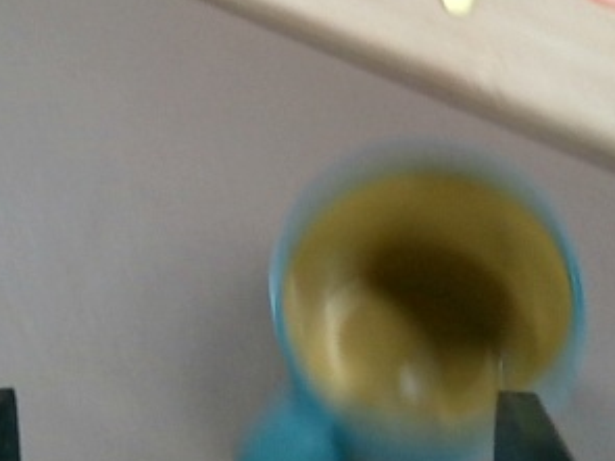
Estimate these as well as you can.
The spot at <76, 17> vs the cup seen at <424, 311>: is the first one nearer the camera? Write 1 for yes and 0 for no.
0

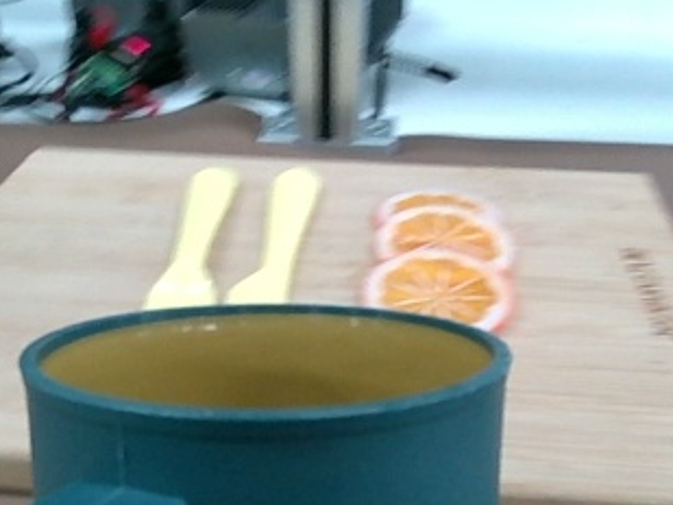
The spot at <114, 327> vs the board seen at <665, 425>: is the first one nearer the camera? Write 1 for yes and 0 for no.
1

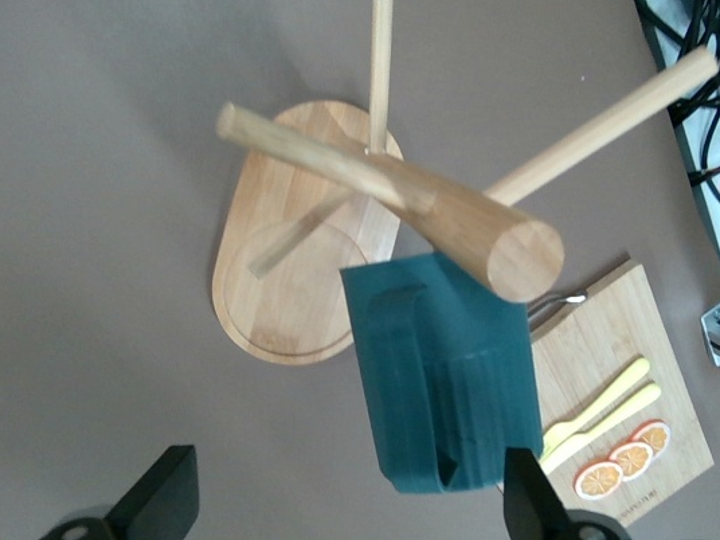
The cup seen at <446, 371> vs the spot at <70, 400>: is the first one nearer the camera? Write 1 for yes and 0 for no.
1

